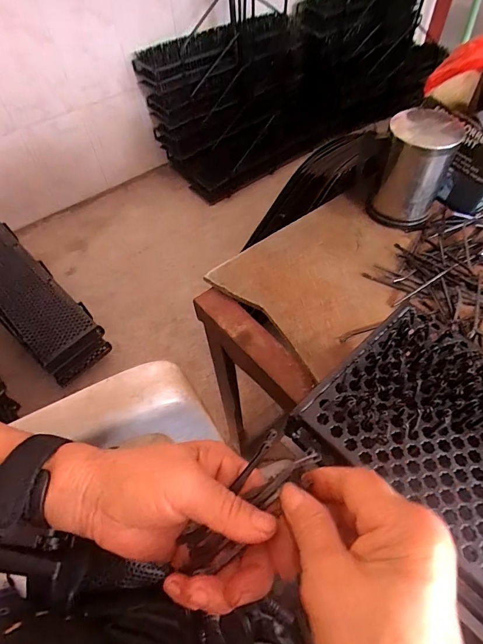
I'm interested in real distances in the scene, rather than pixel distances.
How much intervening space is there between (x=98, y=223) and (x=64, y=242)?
5.30 inches

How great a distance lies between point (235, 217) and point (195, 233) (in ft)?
0.462

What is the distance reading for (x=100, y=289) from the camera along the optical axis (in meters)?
1.304

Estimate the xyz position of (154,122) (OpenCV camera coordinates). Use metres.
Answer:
(-0.302, -0.696, 1.305)

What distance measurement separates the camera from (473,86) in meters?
0.511

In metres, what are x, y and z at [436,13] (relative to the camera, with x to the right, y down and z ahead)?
(0.896, -1.418, 1.720)

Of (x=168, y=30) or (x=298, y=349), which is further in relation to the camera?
(x=168, y=30)

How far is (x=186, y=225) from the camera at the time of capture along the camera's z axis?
1.199m

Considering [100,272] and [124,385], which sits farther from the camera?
[100,272]

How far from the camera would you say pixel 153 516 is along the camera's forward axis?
19.3 centimetres

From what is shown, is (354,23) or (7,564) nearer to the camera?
(7,564)

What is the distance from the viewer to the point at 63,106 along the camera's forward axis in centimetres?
95.0

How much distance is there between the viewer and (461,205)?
495 mm

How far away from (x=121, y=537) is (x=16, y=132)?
1.164 m

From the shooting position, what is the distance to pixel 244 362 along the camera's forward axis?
16.80 inches

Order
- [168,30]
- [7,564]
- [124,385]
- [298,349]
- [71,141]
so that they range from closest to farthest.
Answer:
1. [7,564]
2. [124,385]
3. [298,349]
4. [71,141]
5. [168,30]

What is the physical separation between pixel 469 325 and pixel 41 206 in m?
1.430

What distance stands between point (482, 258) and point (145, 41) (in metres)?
1.498

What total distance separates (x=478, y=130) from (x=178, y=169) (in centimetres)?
121.8

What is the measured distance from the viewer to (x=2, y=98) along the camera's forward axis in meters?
0.881

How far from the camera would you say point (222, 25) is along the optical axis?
117.2cm

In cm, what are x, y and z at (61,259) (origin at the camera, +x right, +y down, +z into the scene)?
(-60.3, -20.8, 125.5)

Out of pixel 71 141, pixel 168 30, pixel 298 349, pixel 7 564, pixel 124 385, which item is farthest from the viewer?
pixel 168 30
